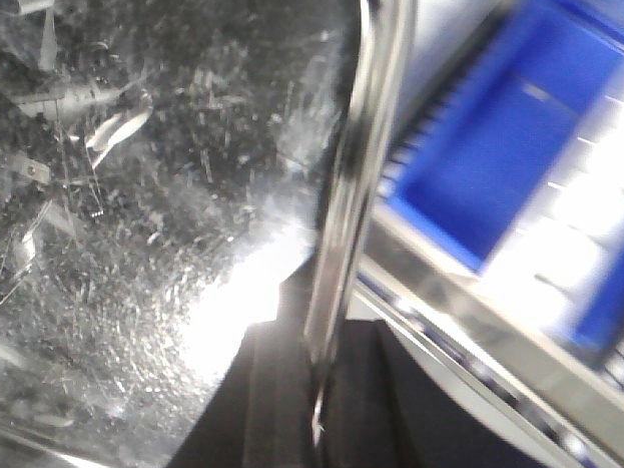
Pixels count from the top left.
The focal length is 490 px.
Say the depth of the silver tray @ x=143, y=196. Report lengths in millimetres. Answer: about 172 millimetres
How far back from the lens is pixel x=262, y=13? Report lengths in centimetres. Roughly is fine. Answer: about 15 centimetres
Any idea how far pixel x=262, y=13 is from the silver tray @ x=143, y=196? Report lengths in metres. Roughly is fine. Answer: about 0.07 metres
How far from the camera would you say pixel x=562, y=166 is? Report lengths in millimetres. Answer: about 343 millimetres
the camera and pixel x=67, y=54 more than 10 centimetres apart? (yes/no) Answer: yes
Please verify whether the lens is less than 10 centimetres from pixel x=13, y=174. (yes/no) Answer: no
